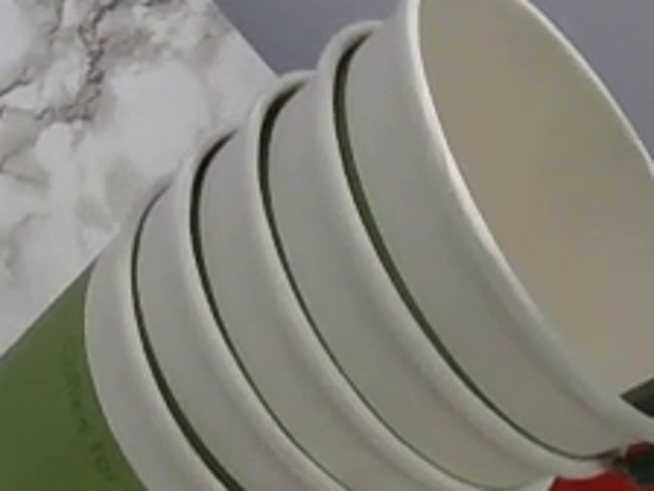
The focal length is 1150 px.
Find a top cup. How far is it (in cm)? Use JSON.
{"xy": [524, 208], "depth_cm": 22.6}
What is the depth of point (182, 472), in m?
0.194
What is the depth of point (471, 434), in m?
0.173
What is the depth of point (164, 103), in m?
0.434
